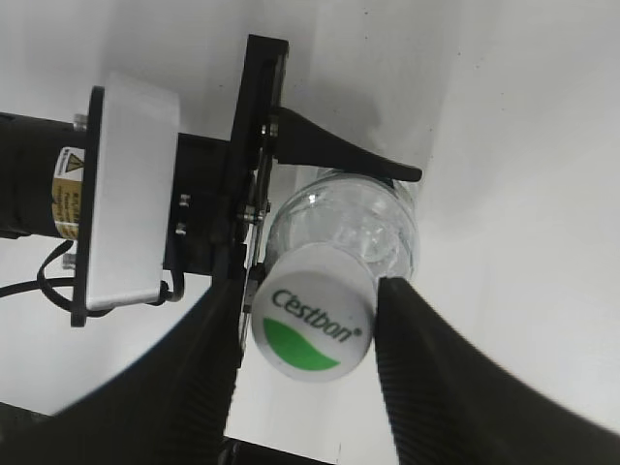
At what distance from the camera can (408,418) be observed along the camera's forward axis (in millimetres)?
92

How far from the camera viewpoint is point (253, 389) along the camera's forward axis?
0.345 meters

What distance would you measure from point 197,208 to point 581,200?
0.208 metres

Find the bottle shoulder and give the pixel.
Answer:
(358, 222)

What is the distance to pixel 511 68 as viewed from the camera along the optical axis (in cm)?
25.5

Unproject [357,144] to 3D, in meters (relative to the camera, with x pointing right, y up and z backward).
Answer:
(0.027, 0.041, -0.283)

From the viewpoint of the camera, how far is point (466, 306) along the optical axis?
0.969ft

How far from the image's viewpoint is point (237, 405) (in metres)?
0.352

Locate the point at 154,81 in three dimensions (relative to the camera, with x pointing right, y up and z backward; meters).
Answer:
(-0.099, 0.083, -0.299)

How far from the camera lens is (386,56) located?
0.873 feet

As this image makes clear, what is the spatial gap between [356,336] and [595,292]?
0.738ft

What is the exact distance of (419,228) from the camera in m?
0.288

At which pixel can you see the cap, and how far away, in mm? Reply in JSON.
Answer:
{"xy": [312, 325], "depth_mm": 112}

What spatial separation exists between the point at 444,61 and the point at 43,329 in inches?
13.70

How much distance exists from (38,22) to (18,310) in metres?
0.215

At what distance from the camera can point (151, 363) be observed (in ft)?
0.265

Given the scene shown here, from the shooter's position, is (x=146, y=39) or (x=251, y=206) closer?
(x=251, y=206)

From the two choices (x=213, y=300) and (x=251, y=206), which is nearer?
(x=213, y=300)

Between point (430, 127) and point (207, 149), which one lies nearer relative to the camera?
point (207, 149)
